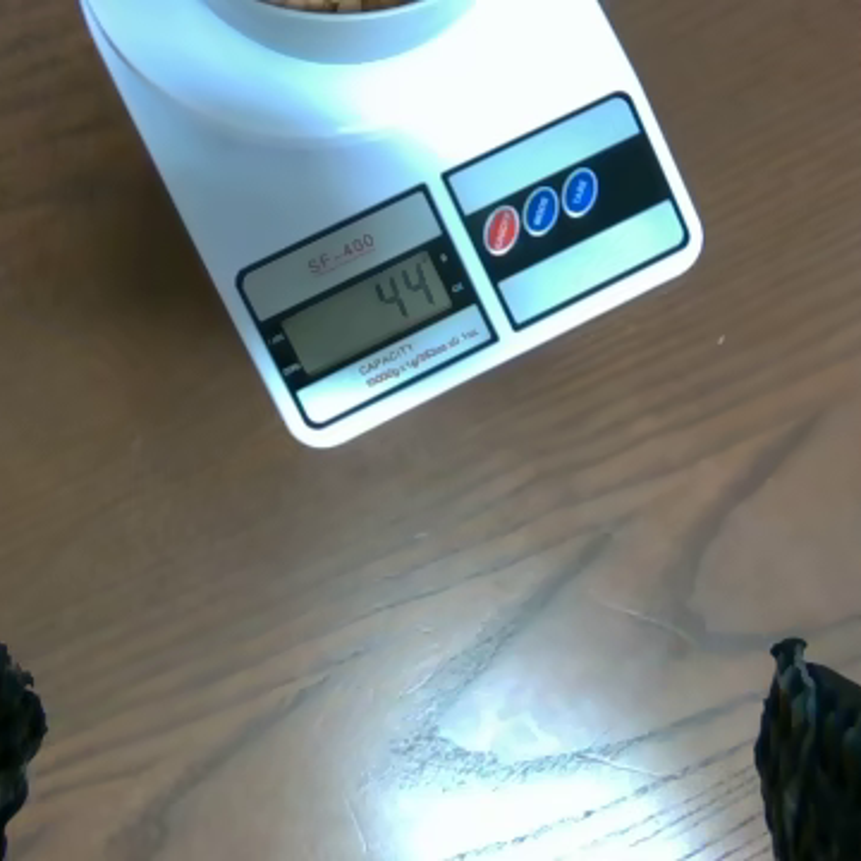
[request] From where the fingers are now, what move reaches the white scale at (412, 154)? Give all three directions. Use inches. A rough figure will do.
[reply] right 0 inches / up 2 inches / forward 7 inches
